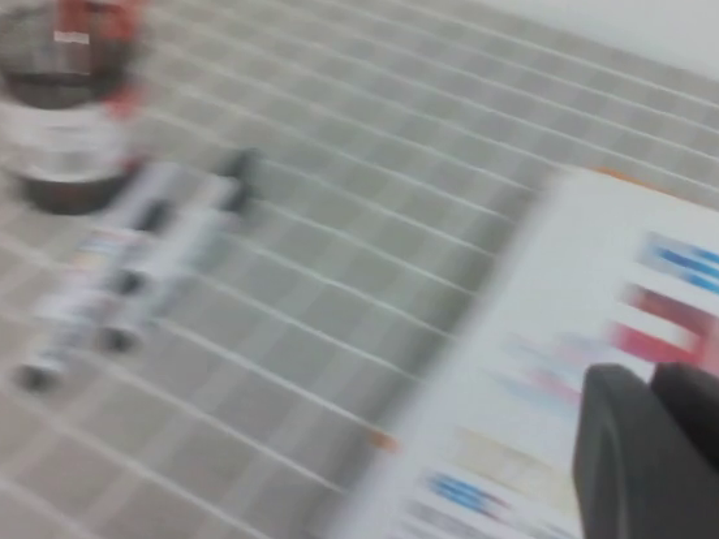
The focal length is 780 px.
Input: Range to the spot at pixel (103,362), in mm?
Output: approx. 407 mm
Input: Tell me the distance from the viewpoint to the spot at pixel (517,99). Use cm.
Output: approx. 63.6 cm
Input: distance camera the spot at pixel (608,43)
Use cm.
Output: approx. 71.2 cm
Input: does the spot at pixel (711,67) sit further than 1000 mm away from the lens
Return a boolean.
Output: false
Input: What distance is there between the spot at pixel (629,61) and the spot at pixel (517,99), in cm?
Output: approx. 12.7 cm
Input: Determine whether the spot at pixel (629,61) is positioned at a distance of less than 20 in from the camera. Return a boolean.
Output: false
